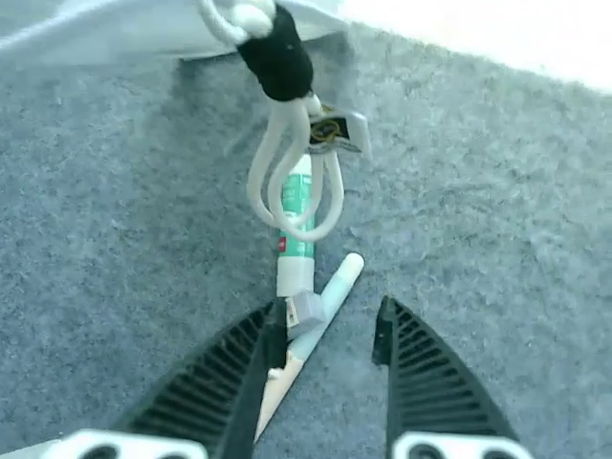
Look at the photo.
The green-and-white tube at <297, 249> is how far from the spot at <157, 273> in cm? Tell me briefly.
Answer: Close to 9.7 centimeters.
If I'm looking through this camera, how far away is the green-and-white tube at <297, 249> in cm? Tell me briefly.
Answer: 23.0 centimeters or so.
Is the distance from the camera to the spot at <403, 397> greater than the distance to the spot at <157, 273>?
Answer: No.
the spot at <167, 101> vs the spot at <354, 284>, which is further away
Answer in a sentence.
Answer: The farther one is the spot at <167, 101>.
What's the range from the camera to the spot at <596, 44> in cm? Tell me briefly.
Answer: 24.1 centimeters, roughly.
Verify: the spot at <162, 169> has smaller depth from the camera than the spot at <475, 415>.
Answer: No.
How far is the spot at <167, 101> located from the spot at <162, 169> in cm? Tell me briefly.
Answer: Straight line: 5.1 centimeters.
